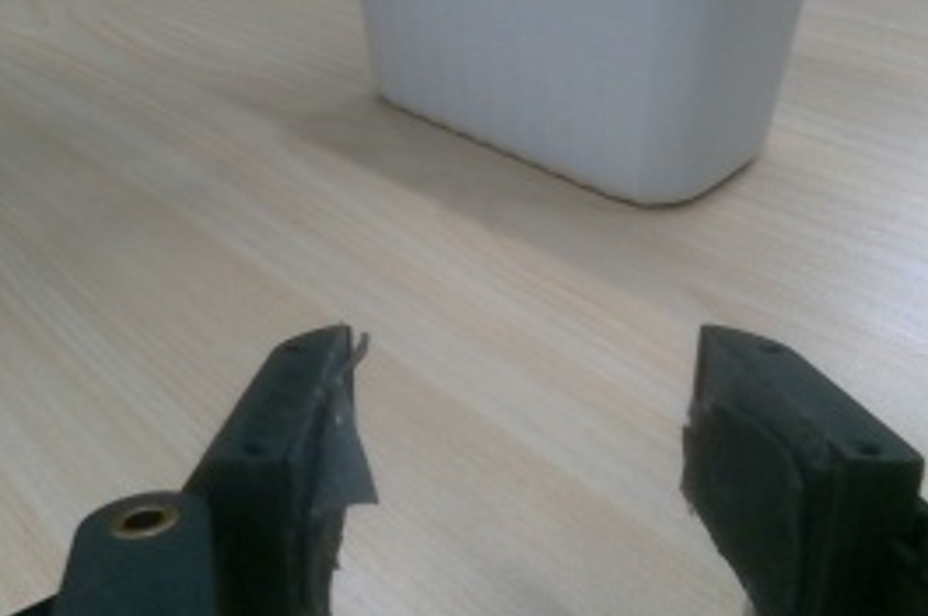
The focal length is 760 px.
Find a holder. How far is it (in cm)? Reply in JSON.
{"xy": [590, 33], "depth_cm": 20.2}
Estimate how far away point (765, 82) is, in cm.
21.7
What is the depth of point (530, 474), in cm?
15.5
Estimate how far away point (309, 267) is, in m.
0.213
